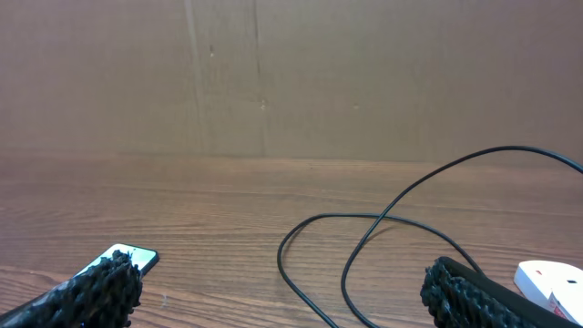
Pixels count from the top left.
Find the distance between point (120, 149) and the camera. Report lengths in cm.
Roughly 73.6 cm from the viewpoint.
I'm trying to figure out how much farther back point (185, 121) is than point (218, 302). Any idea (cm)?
It's 36.0 cm farther away.
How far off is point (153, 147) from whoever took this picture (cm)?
It's roughly 71.5 cm from the lens.
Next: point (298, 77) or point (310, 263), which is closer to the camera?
Point (310, 263) is nearer.
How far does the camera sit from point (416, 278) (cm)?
Maybe 33.0 cm.
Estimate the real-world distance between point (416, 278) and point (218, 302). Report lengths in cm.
About 22.1 cm apart.
